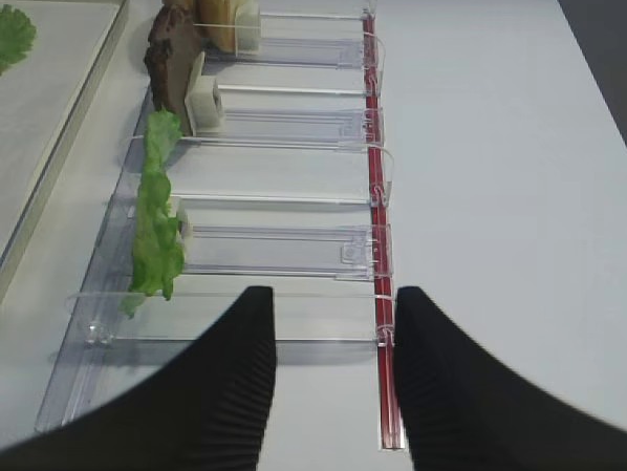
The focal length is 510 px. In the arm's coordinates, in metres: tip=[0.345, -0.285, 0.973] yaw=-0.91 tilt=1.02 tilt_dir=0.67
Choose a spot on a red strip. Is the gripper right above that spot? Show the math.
Red strip: pixel (390, 415)
Going straight down, the gripper lands at: (340, 461)
Error right in the picture ≈ 0.028 m
Error up in the picture ≈ 0.023 m
Picture right, in the arm's axes = (cos(yaw), sin(yaw)) = (cos(-0.91), sin(-0.91)) = (0.614, -0.790)
Picture up, in the arm's axes = (-sin(yaw), cos(yaw)) = (0.790, 0.614)
Move = error right × picture right + error up × picture up = 0.028 × (0.614, -0.790) + 0.023 × (0.790, 0.614) = (0.035, -0.008) m
Target = tip + move = (0.345, -0.285) + (0.035, -0.008) = (0.380, -0.293) m
Distance to move = √(0.035² + (-0.008)²) = 0.036 m
Lined up (within 0.02 m)? 0.036 ≥ 0.02, so no
